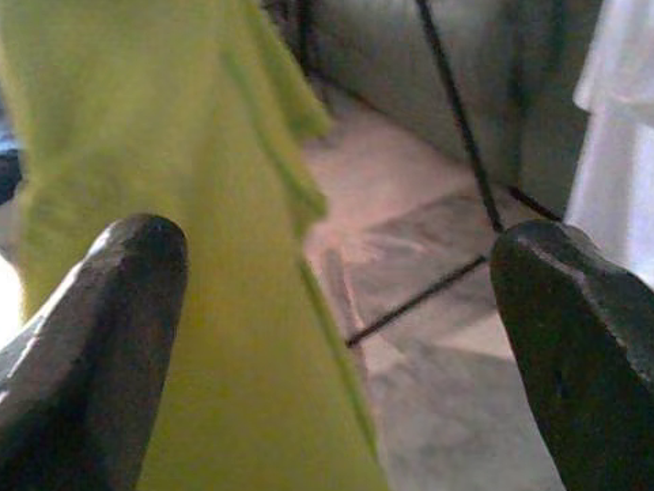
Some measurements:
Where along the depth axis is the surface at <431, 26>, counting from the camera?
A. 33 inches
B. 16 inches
A
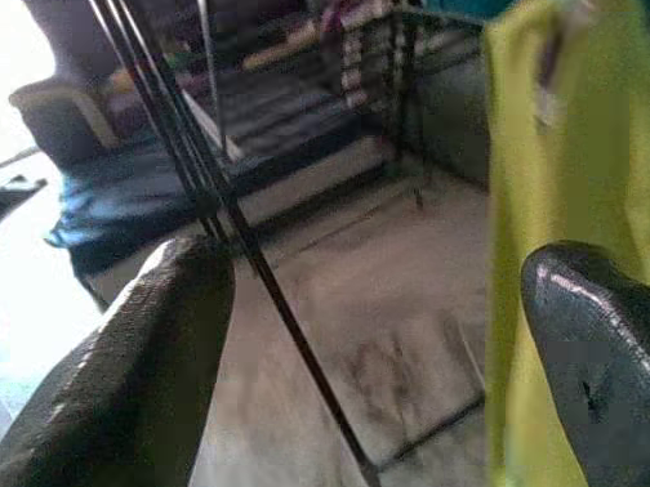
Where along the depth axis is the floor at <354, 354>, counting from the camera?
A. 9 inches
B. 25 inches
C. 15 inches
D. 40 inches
D
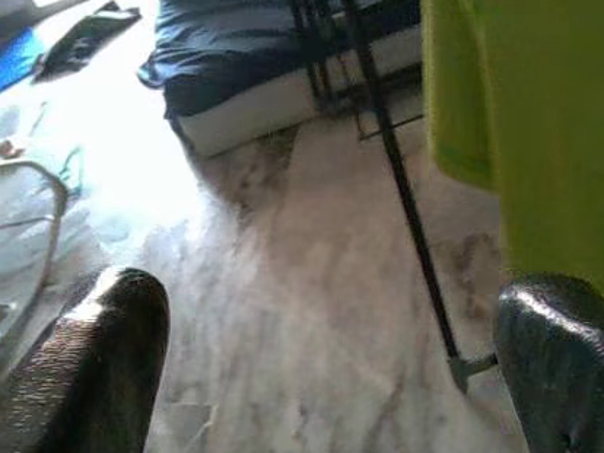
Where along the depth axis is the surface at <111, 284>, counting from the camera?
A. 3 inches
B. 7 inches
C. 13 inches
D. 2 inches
A
